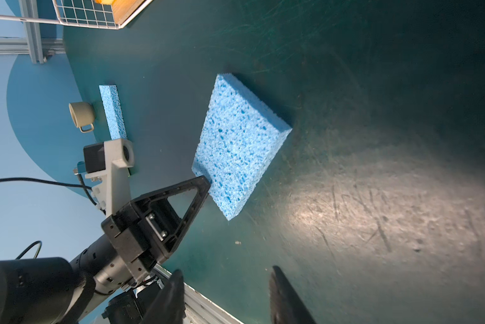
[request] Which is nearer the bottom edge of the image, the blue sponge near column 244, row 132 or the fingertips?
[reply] The fingertips are closer to the bottom edge than the blue sponge near column 244, row 132.
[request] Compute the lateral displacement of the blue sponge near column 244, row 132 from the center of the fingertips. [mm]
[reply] 19 millimetres right, roughly.
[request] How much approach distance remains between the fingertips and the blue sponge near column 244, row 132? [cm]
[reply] Something like 11 centimetres.
